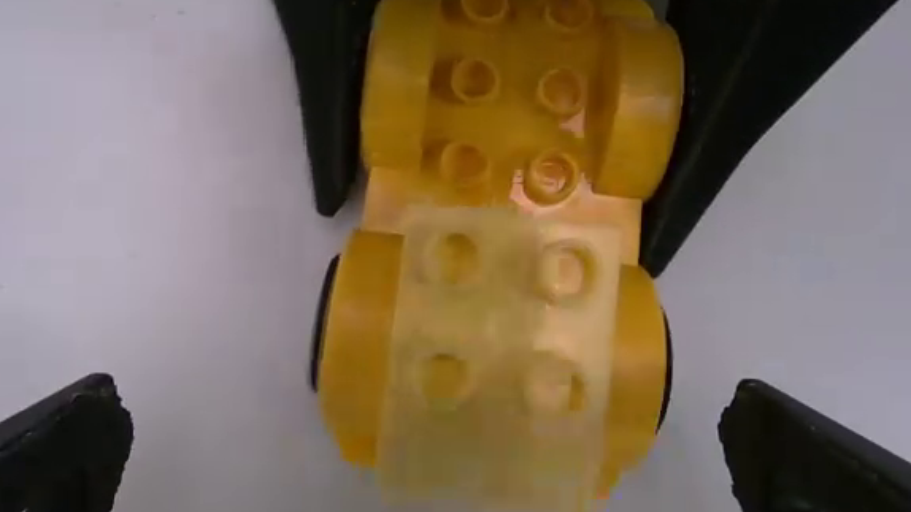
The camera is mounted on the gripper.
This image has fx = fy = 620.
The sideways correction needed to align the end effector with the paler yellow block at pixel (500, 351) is 12mm to the right.
